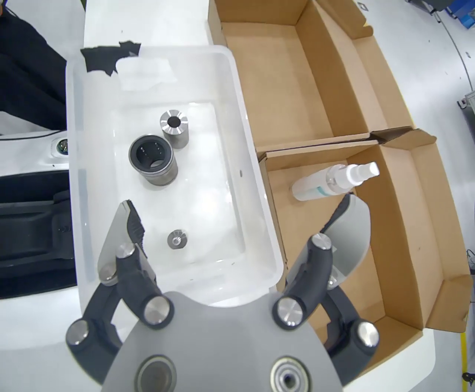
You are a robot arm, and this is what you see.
camera-to-white spray bottle distance: 215 mm
depth to the silver cylinder: 245 mm
object width the white spray bottle: 38 mm
